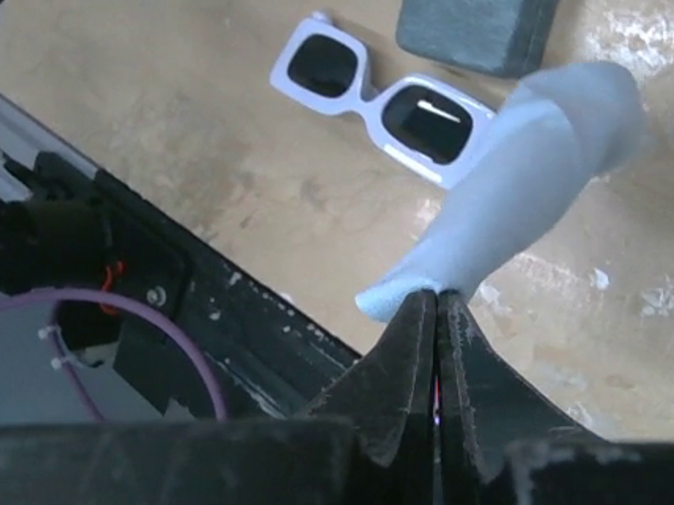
From this vantage point, how far off is pixel (175, 206)? Round it. Answer: Around 20 inches
Looking at this photo, what's the depth of pixel (369, 29)? Round it. Answer: Around 15 inches
Of pixel (114, 329) and pixel (188, 433), which one is farther from the camera? Answer: Pixel (114, 329)
distance pixel (263, 176) and pixel (114, 329)
Round it. Answer: Around 7 inches
Quick one: depth of pixel (178, 121)? Round it. Answer: Around 20 inches
Tell me the distance between the camera and pixel (263, 176). Round it. Answer: Around 18 inches
Depth to pixel (7, 282), please. Round it. Answer: Around 18 inches
Could you work out the distance between pixel (178, 121) and pixel (188, 433)? Round it. Answer: Around 19 inches
